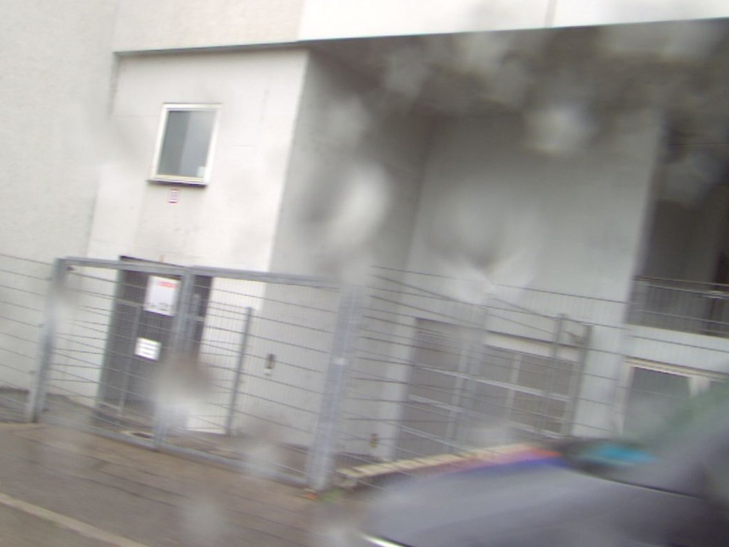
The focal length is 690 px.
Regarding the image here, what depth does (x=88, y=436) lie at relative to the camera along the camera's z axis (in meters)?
7.96

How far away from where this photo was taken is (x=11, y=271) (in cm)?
1275

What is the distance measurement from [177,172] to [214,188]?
40.8 inches

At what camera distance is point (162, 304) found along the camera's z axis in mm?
7840

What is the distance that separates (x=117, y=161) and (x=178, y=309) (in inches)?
287

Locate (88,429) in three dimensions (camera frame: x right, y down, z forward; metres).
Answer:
(-3.37, 1.82, 8.02)

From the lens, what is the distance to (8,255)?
41.6ft

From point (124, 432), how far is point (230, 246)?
476cm

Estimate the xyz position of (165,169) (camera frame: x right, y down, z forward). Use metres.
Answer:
(-3.88, -1.94, 13.28)

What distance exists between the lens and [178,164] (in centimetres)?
1309

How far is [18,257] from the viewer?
12.8 meters

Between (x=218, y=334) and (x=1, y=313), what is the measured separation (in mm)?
4424

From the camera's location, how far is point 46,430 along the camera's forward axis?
793 centimetres

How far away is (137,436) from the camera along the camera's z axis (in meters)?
8.34

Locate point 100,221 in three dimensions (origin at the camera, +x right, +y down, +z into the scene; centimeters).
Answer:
(-545, -104, 1385)

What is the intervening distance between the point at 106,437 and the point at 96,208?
7170 millimetres

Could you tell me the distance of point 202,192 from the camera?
12.7 metres
